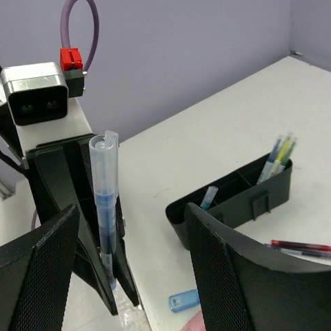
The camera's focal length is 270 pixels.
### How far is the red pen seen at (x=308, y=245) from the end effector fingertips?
43.9 cm

